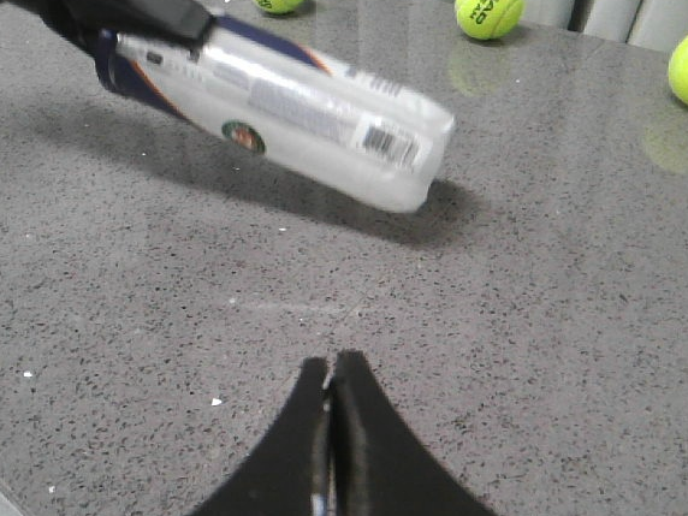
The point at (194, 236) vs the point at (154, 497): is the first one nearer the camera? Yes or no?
No
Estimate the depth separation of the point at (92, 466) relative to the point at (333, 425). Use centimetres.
18.0
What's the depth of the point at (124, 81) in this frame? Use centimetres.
34.8
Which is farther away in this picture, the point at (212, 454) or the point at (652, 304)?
point at (652, 304)
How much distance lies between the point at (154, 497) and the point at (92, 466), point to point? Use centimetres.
3.5
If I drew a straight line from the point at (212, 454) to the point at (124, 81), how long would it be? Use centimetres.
21.9
